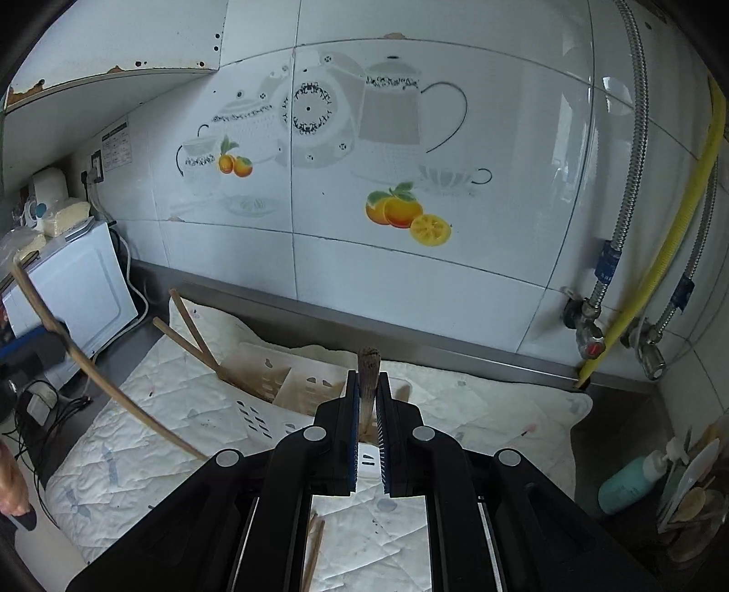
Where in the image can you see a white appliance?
(78, 287)

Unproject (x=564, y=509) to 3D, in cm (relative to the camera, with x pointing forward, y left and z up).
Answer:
(4.1, -4.8, -4.8)

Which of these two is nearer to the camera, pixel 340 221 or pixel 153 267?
pixel 340 221

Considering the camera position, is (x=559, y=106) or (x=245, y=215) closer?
(x=559, y=106)

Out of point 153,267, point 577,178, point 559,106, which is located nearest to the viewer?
point 559,106

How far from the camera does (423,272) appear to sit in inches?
13.11

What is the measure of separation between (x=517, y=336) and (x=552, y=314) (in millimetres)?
57

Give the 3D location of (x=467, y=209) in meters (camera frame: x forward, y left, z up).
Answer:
(0.273, -0.112, 0.108)

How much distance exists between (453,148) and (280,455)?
0.291 meters

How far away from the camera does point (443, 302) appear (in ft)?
1.138

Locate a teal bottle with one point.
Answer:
[629, 483]

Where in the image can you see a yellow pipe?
(675, 228)

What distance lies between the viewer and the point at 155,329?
512 millimetres

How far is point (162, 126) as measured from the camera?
0.306 m

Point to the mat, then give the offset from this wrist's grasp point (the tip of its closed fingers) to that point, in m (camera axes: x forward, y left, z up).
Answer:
(479, 410), offset (0.244, -0.170, -0.113)

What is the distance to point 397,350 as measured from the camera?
382 mm

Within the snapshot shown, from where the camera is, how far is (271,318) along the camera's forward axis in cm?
42.6

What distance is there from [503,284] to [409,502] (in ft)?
0.956

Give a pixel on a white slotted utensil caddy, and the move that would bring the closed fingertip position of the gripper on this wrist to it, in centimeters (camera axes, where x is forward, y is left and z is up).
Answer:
(274, 378), offset (18.2, 10.6, -4.4)

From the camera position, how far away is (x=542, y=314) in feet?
1.006

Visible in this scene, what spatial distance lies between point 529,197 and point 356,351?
0.304 metres

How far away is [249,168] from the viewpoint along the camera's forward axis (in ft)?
1.046

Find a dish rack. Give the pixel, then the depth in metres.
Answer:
(326, 389), 0.301 metres
